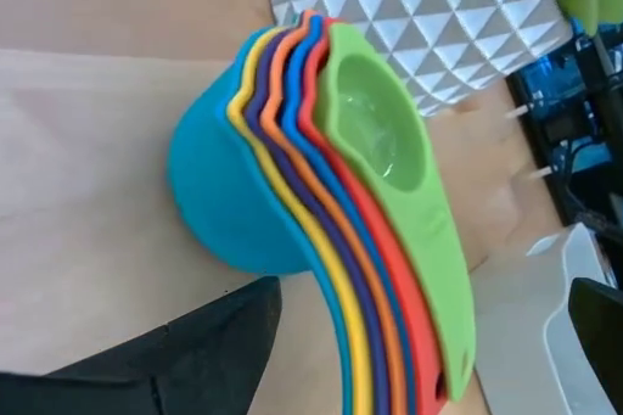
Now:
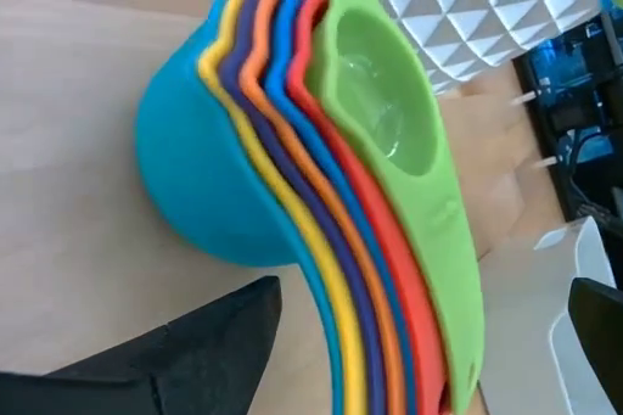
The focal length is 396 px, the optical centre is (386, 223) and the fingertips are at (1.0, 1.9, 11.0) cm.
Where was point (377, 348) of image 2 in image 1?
[380, 342]
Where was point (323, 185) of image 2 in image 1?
[330, 203]
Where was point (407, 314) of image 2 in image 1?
[404, 311]
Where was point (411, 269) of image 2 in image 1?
[406, 271]
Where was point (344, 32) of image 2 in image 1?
[343, 74]
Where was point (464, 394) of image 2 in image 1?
[458, 381]
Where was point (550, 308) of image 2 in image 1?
[544, 308]
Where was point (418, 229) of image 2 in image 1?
[411, 238]
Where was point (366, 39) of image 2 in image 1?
[362, 78]
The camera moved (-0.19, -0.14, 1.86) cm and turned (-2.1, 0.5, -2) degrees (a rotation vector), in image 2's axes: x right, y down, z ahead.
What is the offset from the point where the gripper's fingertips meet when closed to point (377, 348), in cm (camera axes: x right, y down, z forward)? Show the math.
Match in image 1: (380, 342)
Lens distortion: small
Corrected for the turn = (380, 342) rotated by (2.1, -0.5, 2) degrees = (373, 326)
Shift in y = 326 - 348 = -22 px
Pixels from centre = 326 - 223 = 103 px
Depth = (focal length * move down - pixels from centre * move ahead) / shift = (396 * (-0.14) - 103 * 1.86) / (-22) = (-55.44 - 191.58) / (-22) = -247.02 / (-22) = 11.2 cm
Right of the camera = (x - centre x) * depth / focal length = (377 - 386) * 11.2 / 396 = -0.3 cm
Down from the camera = (y - centre y) * depth / focal length = (348 - 223) * 11.2 / 396 = 3.5 cm
Offset = (right, down, depth) - fingertips = (-0.3, 3.5, 11.2) - (1.0, 1.9, 11.0) = (-1.3, 1.6, 0.2) cm
Would the fingertips close on that exact spot? maybe
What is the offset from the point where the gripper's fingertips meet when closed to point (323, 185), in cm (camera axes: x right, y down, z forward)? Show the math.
Match in image 1: (330, 203)
Lens distortion: small
Corrected for the turn = (330, 203) rotated by (2.1, -0.5, 2) degrees = (327, 186)
Shift in x = 327 - 323 = 4 px, too small to triangulate
Depth by eye ≈ 9.0 cm
Right of the camera = (x - centre x) * depth / focal length = (323 - 386) * 9.0 / 396 = -1.4 cm
Down from the camera = (y - centre y) * depth / focal length = (185 - 223) * 9.0 / 396 = -0.9 cm
Offset = (right, down, depth) - fingertips = (-1.4, -0.9, 9.0) - (1.0, 1.9, 11.0) = (-2.4, -2.8, -2.0) cm
Would the fingertips close on that exact spot? no
